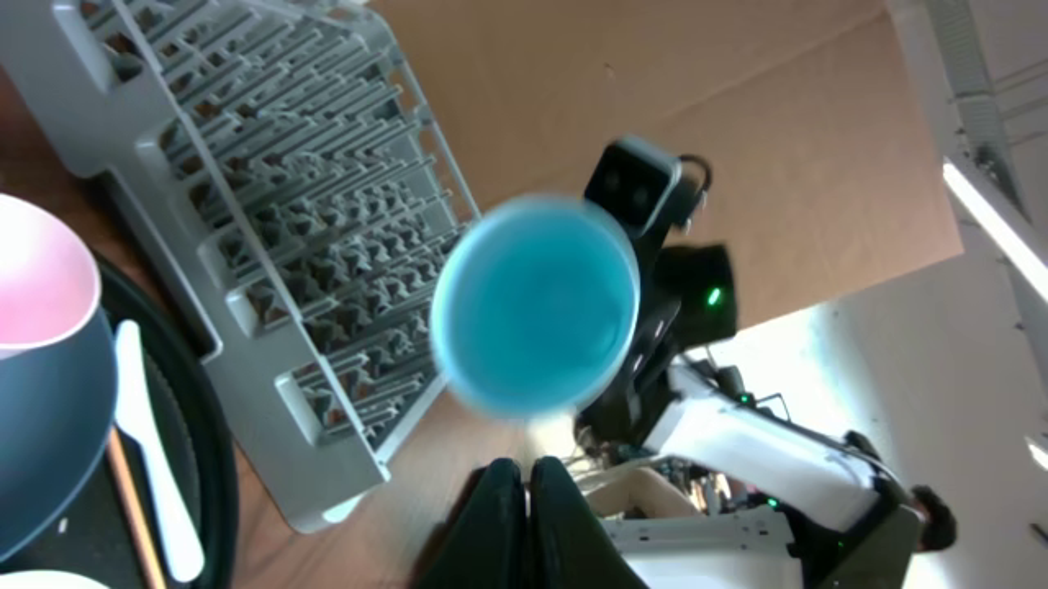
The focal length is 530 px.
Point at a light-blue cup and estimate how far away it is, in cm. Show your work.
Location: (536, 296)
Opposite edges: (435, 295), (636, 320)
Span in pixels = √((636 - 435)² + (320 - 295)²) = 203 px
Real span ≈ 8.2 cm
Depth = focal length · real span / span in pixels = 530 · 8.2 / 203 = 21.4 cm
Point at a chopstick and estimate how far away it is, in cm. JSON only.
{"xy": [136, 532], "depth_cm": 31.9}
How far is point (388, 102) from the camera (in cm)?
73.2
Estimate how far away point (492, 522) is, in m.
0.068
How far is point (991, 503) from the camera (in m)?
3.412
